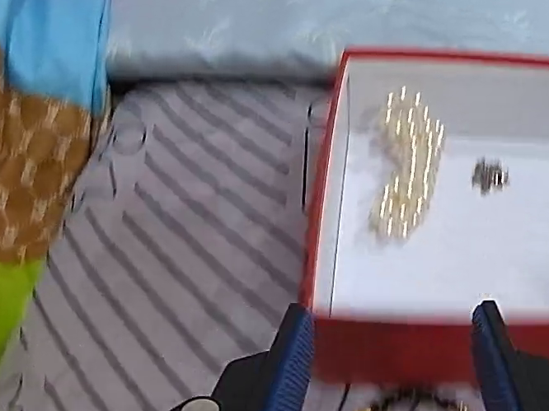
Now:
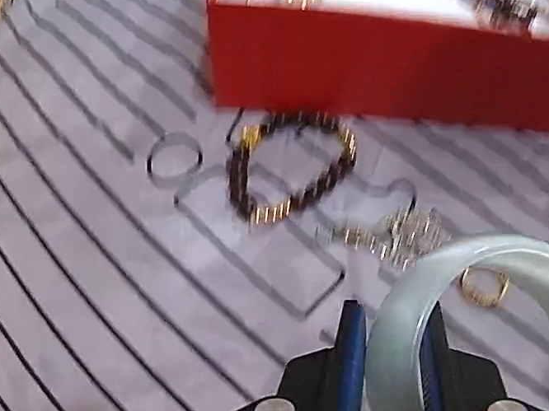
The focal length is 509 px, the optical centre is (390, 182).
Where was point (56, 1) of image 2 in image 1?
[123, 215]
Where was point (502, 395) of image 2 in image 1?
on the gripper
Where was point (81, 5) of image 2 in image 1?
[152, 226]
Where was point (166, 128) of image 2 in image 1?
hidden
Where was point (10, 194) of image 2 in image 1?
out of view
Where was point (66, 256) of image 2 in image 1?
out of view
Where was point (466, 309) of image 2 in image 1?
out of view
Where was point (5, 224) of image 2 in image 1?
out of view
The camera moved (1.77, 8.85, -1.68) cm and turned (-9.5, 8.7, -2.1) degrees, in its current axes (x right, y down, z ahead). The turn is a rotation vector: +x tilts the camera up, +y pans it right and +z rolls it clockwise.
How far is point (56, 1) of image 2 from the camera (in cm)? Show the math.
Same point in image 1: (123, 215)
Lens distortion: too large to triangulate
Estimated depth ≈ 26.4 cm
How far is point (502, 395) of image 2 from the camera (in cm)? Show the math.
Same point in image 1: it moves with the camera, so can't triangulate
Estimated depth ≈ 8.5 cm
